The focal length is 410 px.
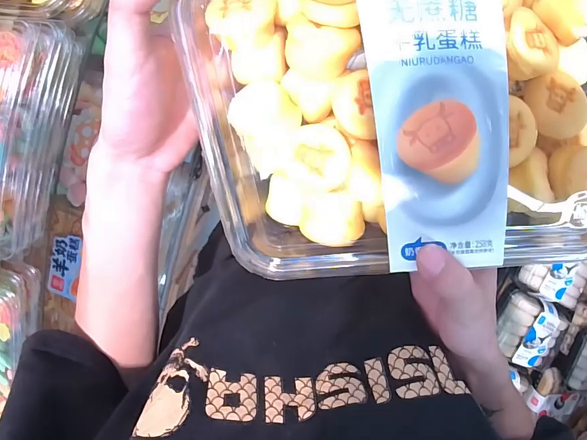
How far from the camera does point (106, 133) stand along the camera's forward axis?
0.623 feet

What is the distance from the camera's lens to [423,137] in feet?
0.571

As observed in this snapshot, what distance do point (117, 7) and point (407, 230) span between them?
0.547 ft

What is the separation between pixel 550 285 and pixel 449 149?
2.380ft

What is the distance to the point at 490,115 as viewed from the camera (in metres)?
0.162

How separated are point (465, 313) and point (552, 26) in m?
0.154

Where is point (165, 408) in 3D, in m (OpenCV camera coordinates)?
(-0.067, 0.095, 0.189)

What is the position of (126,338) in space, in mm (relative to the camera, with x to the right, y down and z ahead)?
(-121, 82, 272)

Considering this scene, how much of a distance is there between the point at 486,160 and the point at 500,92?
3.3 centimetres

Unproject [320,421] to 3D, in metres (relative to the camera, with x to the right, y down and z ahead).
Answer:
(0.014, 0.105, 0.198)

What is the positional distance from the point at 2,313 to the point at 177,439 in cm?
28.1

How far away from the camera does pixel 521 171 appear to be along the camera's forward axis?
0.590 feet

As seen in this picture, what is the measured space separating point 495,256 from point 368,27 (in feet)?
0.413

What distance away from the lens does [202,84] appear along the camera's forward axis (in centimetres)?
18.6

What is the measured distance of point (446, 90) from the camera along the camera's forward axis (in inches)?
6.39

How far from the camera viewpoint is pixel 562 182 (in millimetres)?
175

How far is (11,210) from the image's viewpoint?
308mm

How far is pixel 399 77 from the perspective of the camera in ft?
0.539
